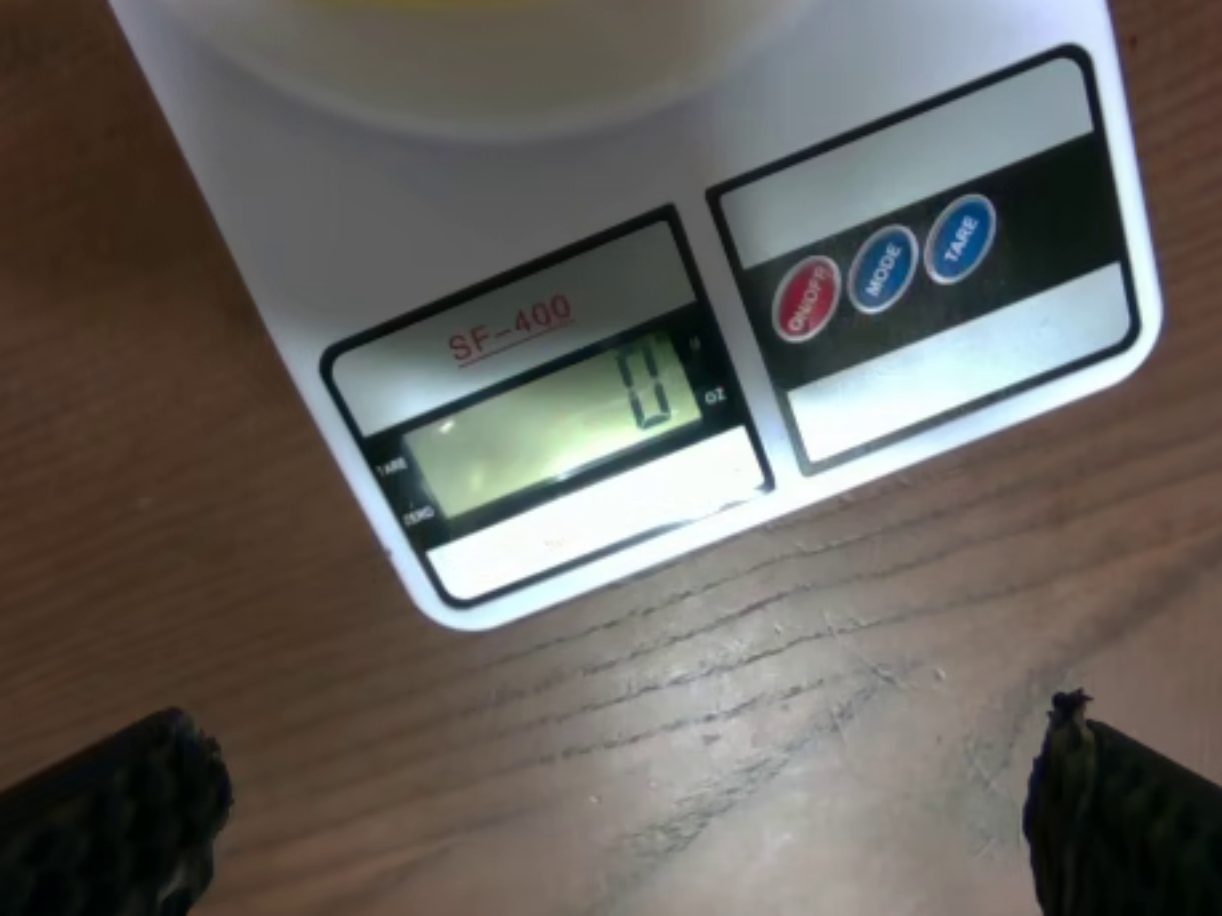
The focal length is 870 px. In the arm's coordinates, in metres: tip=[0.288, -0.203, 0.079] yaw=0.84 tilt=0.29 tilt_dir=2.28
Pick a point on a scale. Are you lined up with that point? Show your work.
Scale: at (658, 307)
Going straight down, the gripper lands at: (611, 575)
Error right in the picture ≈ 0.008 m
Error up in the picture ≈ 0.051 m
Picture right, in the arm's axes = (cos(yaw), sin(yaw)) = (cos(0.84), sin(0.84)) = (0.667, 0.745)
Picture up, in the arm's axes = (-sin(yaw), cos(yaw)) = (-0.745, 0.667)
Move = error right · picture right + error up · picture up = 0.008 · (0.667, 0.745) + 0.051 · (-0.745, 0.667) = (-0.033, 0.040) m
Target = tip + move = (0.288, -0.203) + (-0.033, 0.040) = (0.255, -0.163) m
Length of the move = √((-0.033)² + 0.040²) = 0.052 m
Lined up (within 0.02 m)? 0.052 ≥ 0.02, so no
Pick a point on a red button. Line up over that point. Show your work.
Red button: at (805, 296)
Going straight down, the gripper lands at: (611, 575)
Error right in the picture ≈ 0.034 m
Error up in the picture ≈ 0.053 m
Picture right, in the arm's axes = (cos(yaw), sin(yaw)) = (cos(0.84), sin(0.84)) = (0.667, 0.745)
Picture up, in the arm's axes = (-sin(yaw), cos(yaw)) = (-0.745, 0.667)
Move = error right · picture right + error up · picture up = 0.034 · (0.667, 0.745) + 0.053 · (-0.745, 0.667) = (-0.017, 0.061) m
Target = tip + move = (0.288, -0.203) + (-0.017, 0.061) = (0.271, -0.142) m
Length of the move = √((-0.017)² + 0.061²) = 0.063 m
Already lined up (within 0.02 m)? 0.063 ≥ 0.02, so no
